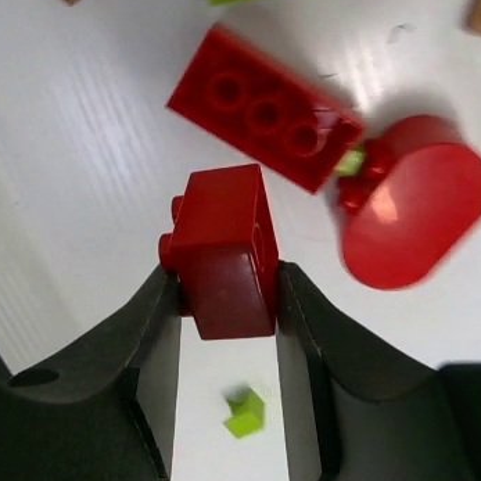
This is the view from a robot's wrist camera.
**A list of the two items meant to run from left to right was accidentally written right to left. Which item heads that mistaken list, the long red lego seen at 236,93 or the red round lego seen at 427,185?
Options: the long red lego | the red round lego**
the red round lego

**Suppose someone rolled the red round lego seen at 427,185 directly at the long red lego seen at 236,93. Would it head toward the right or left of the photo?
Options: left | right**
left

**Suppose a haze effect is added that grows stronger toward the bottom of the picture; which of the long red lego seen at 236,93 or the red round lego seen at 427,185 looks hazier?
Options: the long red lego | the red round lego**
the red round lego

